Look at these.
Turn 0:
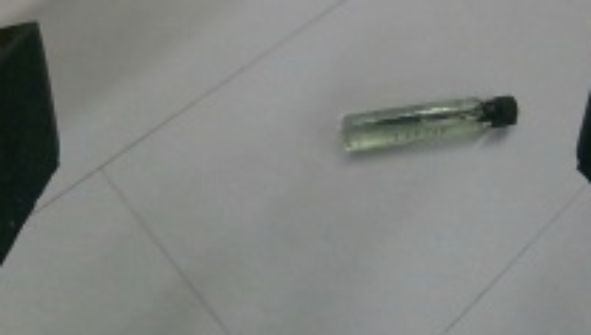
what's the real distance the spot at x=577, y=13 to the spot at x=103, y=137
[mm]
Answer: 160
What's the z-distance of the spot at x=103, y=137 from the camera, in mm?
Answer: 175
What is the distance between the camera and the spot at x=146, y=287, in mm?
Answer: 160
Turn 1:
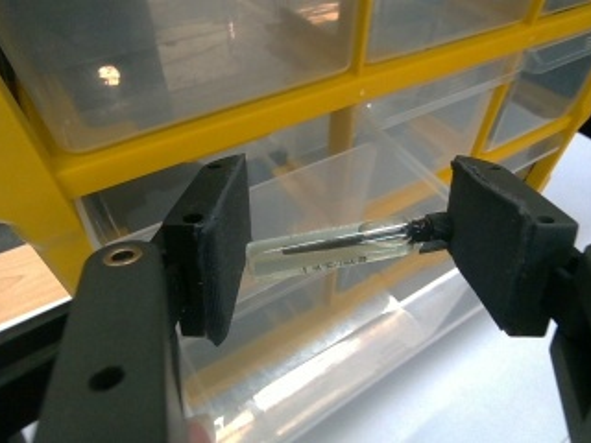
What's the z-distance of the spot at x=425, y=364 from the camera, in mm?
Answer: 305
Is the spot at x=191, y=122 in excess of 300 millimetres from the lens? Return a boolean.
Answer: False
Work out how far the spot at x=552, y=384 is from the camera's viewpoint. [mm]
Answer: 292
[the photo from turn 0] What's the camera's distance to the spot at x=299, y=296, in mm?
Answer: 164
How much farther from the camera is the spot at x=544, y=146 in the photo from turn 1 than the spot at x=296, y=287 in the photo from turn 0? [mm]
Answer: 164
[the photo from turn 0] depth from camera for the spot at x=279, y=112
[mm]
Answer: 182
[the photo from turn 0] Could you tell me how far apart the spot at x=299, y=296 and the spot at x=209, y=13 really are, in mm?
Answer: 93
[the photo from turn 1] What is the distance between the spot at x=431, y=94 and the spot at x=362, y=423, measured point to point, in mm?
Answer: 221
